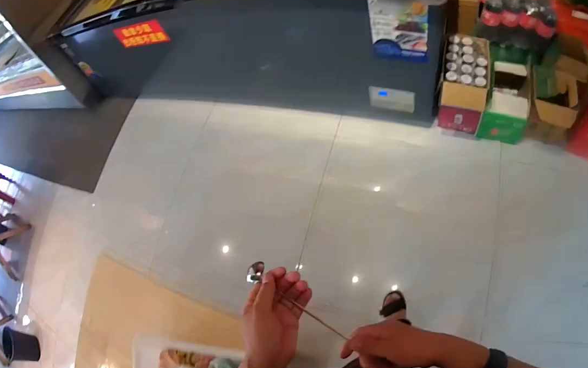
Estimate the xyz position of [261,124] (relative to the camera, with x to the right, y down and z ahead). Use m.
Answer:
(-0.178, -0.308, 1.742)

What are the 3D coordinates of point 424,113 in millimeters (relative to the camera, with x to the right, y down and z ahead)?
(605, -339, 1477)

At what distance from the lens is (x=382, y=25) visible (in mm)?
1038

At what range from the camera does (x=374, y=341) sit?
0.382 meters

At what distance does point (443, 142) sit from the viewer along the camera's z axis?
157.1 cm

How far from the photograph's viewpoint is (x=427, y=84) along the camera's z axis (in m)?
1.262

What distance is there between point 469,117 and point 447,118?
114 mm

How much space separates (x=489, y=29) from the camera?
126.9 centimetres

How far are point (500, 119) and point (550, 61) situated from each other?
379 mm

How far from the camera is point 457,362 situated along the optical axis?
1.086 feet

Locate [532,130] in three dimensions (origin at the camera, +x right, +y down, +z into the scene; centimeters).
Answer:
(107.6, -26.0, 124.1)

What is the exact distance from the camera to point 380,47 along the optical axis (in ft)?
3.858

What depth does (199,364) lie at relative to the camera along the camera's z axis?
0.733m

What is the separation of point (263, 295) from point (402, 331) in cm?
18.0

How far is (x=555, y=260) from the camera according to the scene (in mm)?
1092
